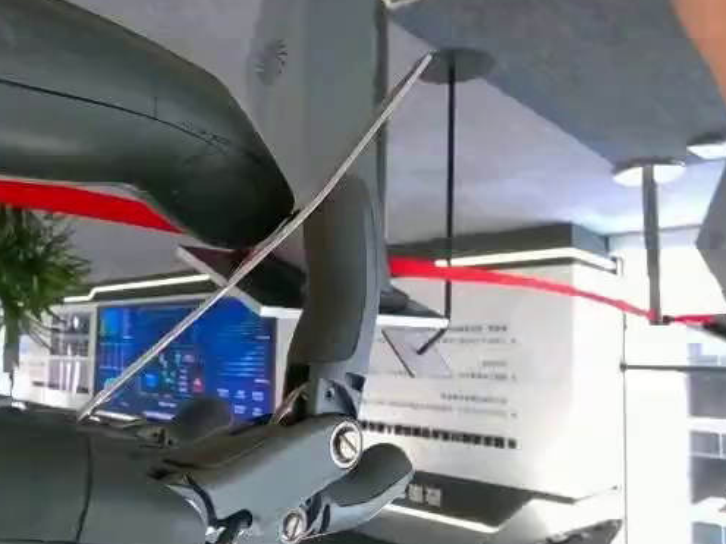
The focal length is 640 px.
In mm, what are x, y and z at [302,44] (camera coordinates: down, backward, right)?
(-427, -1207, -118)

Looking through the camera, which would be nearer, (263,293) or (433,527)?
(263,293)

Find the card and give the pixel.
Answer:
(270, 245)

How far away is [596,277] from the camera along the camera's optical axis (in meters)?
4.970

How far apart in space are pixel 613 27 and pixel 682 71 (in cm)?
50.9

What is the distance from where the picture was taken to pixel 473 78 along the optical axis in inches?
100.85

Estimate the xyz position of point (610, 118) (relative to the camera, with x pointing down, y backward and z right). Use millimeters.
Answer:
(-679, -3010, 1079)

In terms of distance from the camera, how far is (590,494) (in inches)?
171.97

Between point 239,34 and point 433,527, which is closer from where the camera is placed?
point 239,34

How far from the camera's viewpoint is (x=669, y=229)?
4852 mm

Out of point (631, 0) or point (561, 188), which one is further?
point (561, 188)

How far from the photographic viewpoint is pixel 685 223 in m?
4.790

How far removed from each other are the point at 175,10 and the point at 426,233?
10.763ft

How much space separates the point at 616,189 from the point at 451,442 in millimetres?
2101

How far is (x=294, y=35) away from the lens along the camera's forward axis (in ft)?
4.034

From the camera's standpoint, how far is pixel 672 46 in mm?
2376

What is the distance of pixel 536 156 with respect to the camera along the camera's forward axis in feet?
11.535

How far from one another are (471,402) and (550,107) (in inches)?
99.55
